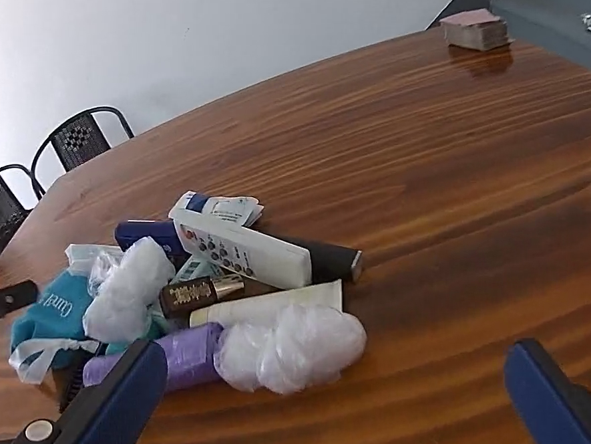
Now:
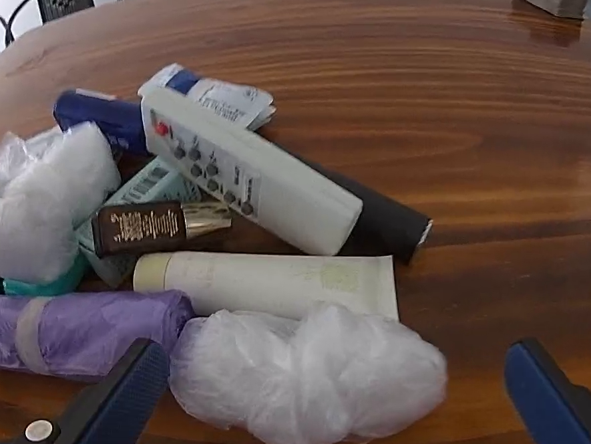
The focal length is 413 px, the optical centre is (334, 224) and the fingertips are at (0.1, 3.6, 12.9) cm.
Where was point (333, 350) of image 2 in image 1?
[292, 326]
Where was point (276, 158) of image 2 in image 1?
[256, 236]
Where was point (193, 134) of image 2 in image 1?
[207, 233]
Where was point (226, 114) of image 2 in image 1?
[229, 218]
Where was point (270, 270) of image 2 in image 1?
[264, 302]
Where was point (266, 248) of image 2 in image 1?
[264, 293]
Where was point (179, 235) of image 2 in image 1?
[212, 295]
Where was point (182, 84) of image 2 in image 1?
[197, 204]
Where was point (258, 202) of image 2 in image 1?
[253, 266]
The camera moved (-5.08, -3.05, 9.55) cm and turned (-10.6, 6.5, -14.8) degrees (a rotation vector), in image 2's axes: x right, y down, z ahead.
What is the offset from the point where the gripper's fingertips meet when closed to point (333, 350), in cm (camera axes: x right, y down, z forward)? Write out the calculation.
In image 1: (292, 326)
Lens distortion: small
Corrected for the turn = (292, 326) rotated by (10.6, -6.5, 14.8) degrees = (231, 230)
Disparity in y = 230 − 350 = -120 px
Pixels from centre = 230 − 224 = 6 px
Depth = (focal length × move down − pixels from centre × move ahead) / disparity = (413 × (-3.05) − 6 × 9.55) / (-120) = (-1259.65 − 57.3) / (-120) = -1316.95 / (-120) = 11.0 cm
Right of the camera = (x − centre x) × depth / focal length = (333 − 334) × 11.0 / 413 = 0.0 cm
Down from the camera = (y − centre y) × depth / focal length = (350 − 224) × 11.0 / 413 = 3.4 cm
Offset = (right, down, depth) − fingertips = (0.0, 3.4, 11.0) − (0.1, 3.6, 12.9) = (-0.1, -0.2, -1.9) cm
Between the fingers? yes
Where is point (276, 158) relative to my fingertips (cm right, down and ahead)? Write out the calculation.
In image 1: (256, 236)
Lens distortion: small
Corrected for the turn = (256, 236) rotated by (10.6, -6.5, 14.8) degrees = (214, 131)
Disparity in x = 214 − 276 = -62 px
Pixels from centre = 214 − 334 = -120 px
Depth = (focal length × move right − pixels from centre × move ahead) / disparity = (413 × (-5.08) − (-120) × 9.55) / (-62) = (-2098.04 − (-1146)) / (-62) = -952.04 / (-62) = 15.4 cm
Right of the camera = (x − centre x) × depth / focal length = (276 − 334) × 15.4 / 413 = -2.2 cm
Down from the camera = (y − centre y) × depth / focal length = (158 − 224) × 15.4 / 413 = -2.5 cm
Offset = (right, down, depth) − fingertips = (-2.2, -2.5, 15.4) − (0.1, 3.6, 12.9) = (-2.3, -6.1, 2.5) cm
Between the fingers? no
